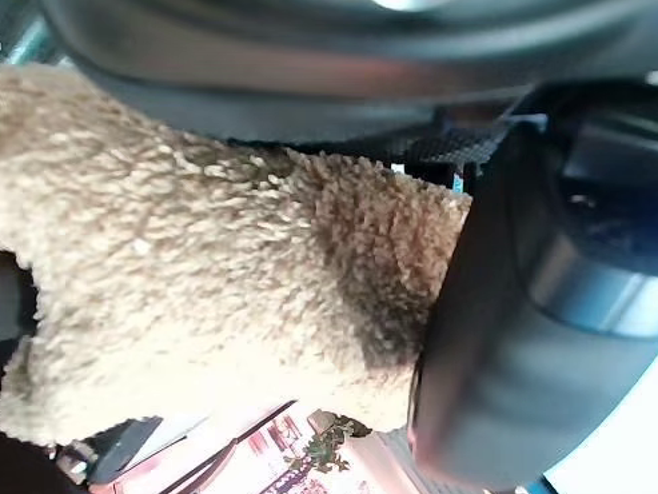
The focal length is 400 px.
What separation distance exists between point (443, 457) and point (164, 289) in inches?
2.44

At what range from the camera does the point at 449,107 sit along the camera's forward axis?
0.058m

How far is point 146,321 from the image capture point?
80mm

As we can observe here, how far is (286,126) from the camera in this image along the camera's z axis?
64 millimetres

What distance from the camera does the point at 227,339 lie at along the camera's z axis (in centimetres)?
8.2

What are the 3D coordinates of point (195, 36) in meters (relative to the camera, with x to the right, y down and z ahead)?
(-0.015, -0.024, 0.050)

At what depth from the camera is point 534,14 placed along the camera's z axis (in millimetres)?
45

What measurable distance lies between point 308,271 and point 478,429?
0.043 meters

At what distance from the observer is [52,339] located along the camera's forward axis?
0.275 ft

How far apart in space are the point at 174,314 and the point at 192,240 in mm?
15

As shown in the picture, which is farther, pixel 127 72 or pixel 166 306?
pixel 166 306

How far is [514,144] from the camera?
5.8cm

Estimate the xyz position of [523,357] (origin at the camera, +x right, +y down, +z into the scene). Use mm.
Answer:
(29, 16, 56)

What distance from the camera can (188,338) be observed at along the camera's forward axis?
0.082m

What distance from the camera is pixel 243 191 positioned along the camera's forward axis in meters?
0.077

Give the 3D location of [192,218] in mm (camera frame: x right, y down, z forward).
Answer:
(-24, -5, 77)

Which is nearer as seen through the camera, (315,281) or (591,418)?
(591,418)

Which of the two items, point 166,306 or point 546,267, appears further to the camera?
point 166,306

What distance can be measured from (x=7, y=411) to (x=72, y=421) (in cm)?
1.5
